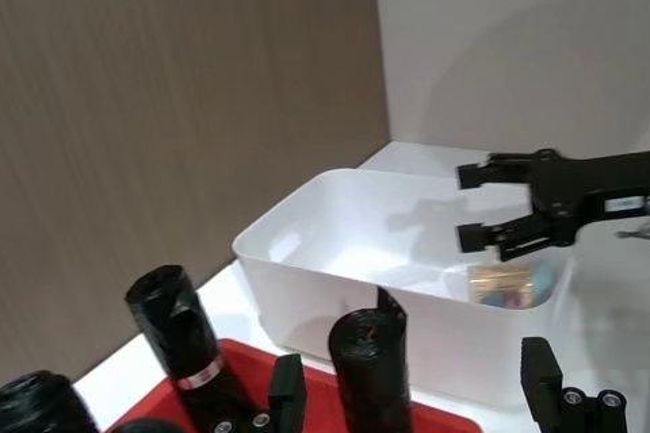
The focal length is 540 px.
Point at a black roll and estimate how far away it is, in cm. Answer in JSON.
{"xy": [369, 338], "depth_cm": 29.5}
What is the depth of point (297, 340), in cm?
50.9
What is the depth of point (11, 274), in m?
0.455
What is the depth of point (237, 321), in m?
0.581
